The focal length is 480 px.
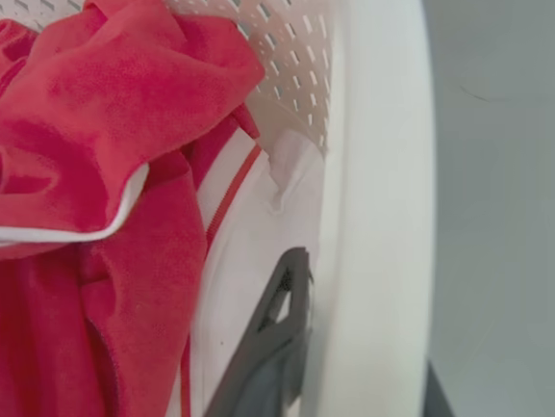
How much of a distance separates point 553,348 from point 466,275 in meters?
0.04

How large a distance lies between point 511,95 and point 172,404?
175mm

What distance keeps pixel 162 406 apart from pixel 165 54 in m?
0.11

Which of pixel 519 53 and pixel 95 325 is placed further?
pixel 519 53

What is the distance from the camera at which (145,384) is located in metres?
0.15

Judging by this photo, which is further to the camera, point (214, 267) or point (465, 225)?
point (465, 225)

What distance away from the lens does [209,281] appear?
0.503 feet

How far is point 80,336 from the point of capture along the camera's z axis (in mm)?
145

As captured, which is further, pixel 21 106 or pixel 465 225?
pixel 465 225

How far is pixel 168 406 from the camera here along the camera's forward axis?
158 millimetres

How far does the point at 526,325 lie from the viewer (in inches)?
7.04

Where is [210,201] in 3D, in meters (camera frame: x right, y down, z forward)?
(-0.022, -0.002, 0.157)

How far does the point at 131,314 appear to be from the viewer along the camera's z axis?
141mm

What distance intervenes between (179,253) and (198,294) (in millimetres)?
15

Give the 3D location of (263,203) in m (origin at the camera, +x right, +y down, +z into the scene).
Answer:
(-0.005, -0.001, 0.168)

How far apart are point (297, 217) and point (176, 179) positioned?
0.05m

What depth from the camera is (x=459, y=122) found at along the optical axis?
19.4 cm

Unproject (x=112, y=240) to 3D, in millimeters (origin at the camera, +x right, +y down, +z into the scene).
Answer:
(-46, 9, 138)

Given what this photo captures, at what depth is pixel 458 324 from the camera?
0.18 metres

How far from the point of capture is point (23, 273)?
0.14m

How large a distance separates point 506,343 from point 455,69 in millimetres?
115
